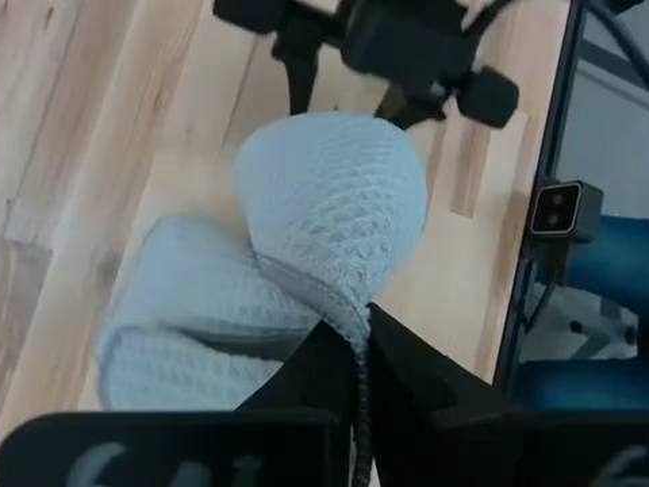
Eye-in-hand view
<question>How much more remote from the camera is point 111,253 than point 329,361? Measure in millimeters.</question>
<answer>229</answer>
